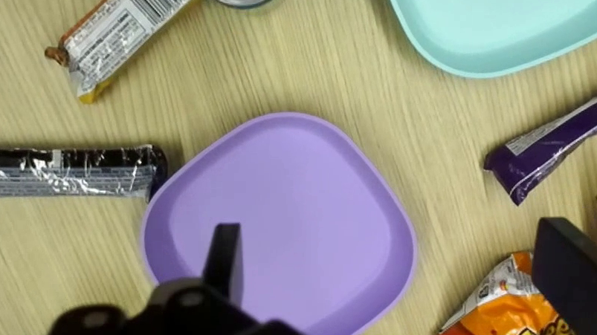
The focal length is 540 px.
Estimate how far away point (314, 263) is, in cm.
43.6
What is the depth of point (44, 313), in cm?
44.3
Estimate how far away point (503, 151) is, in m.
0.406
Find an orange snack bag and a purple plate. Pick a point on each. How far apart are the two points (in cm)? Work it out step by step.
Orange snack bag: pixel (505, 323), depth ~ 39.8 cm
Purple plate: pixel (283, 178), depth ~ 41.7 cm
Gap across the image ~ 19.4 cm
Depth gap = 41.7 - 39.8 = 1.9 cm
Straight-line distance = sqrt(gap across the image**2 + depth gap**2) = sqrt(19.4**2 + 1.9**2) = 19.5 cm
